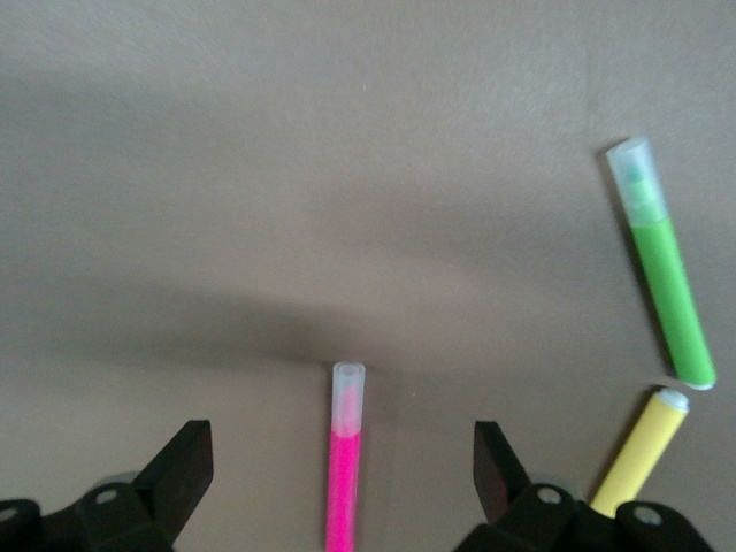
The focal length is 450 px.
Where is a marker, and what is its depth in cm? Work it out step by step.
Position in the image: (343, 482)
Endpoints: (329, 456), (359, 458)
Size in the image = sqrt((359 - 329)^2 + (458 - 456)^2) = 30 px
Real size ≈ 1.6 cm
Distance = focal length * real size / size in the image = 450 * 1.6 / 30 = 24.0 cm
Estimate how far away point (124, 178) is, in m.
0.193
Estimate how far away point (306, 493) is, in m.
0.260
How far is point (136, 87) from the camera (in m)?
0.180
